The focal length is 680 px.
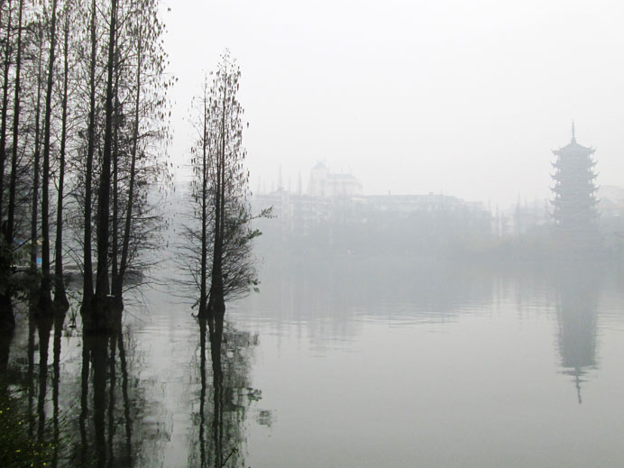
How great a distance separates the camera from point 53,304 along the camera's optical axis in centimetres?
2065

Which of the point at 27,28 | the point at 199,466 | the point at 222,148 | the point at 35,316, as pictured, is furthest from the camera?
the point at 222,148

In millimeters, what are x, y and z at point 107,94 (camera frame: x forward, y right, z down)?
(17550, -5301, -3627)

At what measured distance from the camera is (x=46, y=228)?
18986 millimetres

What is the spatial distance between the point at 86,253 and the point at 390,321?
10.7 m

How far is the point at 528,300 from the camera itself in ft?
109

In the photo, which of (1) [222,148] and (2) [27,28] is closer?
(2) [27,28]

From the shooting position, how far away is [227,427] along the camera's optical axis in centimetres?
954

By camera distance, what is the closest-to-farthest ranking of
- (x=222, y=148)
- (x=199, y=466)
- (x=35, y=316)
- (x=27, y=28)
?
(x=199, y=466), (x=27, y=28), (x=35, y=316), (x=222, y=148)

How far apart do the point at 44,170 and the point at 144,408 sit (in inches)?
445

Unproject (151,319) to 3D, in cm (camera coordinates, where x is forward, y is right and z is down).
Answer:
(2377, -553, 294)

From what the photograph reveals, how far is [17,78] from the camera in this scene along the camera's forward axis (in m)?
17.2

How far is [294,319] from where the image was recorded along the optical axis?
24914 mm

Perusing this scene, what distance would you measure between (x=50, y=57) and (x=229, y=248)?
8.38 meters

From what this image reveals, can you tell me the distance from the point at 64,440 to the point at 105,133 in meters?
10.6

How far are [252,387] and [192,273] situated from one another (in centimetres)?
1252

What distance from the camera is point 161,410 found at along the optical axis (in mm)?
10142

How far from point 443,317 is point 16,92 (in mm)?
16106

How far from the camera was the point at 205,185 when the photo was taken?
2254cm

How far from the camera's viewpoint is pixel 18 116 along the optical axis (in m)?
18.7

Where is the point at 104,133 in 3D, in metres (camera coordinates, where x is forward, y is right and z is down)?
(18.24, -5.59, -2.72)

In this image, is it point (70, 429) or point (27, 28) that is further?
point (27, 28)

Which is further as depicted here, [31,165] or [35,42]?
[31,165]
